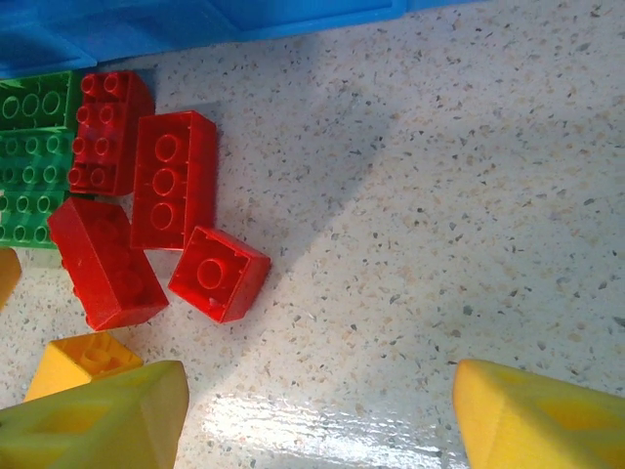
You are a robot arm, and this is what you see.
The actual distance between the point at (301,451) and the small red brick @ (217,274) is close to 8.7 cm.
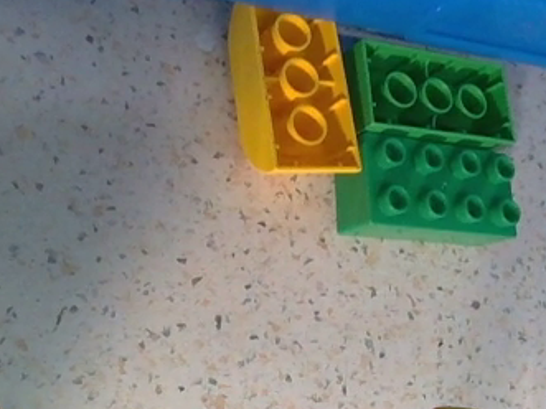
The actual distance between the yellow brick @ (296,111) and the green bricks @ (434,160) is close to 5.3 cm.
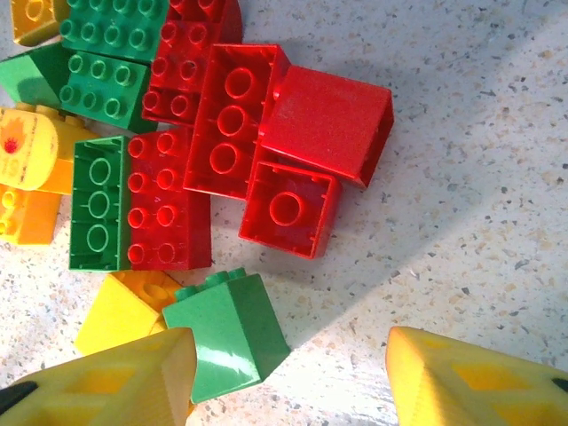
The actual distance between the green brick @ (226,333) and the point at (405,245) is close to 7.7 cm.
